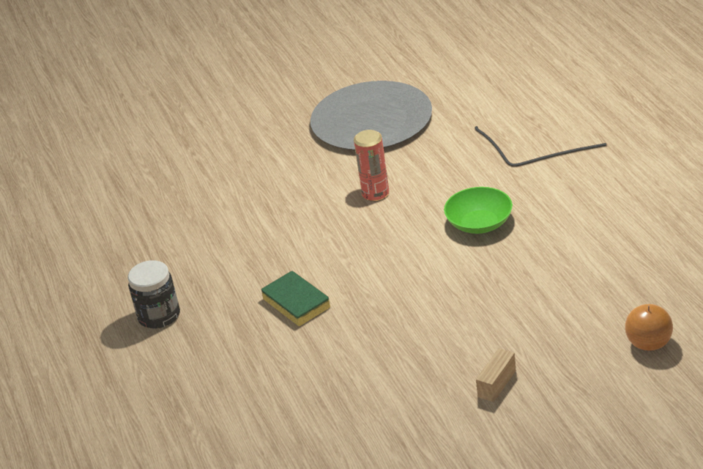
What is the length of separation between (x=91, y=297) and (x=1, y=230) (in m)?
0.317

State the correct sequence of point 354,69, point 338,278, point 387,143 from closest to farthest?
1. point 338,278
2. point 387,143
3. point 354,69

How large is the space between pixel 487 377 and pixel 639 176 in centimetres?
63.8

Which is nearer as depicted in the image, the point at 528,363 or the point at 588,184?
the point at 528,363

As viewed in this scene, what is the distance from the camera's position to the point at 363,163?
9.382 feet

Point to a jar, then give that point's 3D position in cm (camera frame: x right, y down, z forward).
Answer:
(153, 294), at (-34.3, 10.4, 264.5)

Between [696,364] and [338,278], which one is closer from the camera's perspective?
[696,364]

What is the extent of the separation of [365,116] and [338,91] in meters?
0.105

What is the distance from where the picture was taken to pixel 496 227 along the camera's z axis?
2767 millimetres

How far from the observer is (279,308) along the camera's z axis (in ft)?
8.805

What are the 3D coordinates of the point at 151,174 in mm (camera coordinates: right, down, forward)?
(-403, -120, 3080)

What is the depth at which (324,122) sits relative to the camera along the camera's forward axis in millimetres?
3129

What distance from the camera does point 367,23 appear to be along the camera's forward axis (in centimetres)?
345.0

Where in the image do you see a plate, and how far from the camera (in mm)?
[371, 111], 3153 mm

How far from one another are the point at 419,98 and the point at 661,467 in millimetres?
1112

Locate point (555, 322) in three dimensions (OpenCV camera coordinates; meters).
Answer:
(0.344, 0.149, 2.578)

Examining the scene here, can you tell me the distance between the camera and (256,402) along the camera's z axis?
2516 mm

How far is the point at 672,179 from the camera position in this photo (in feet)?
9.346

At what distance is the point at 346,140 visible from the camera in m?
3.071
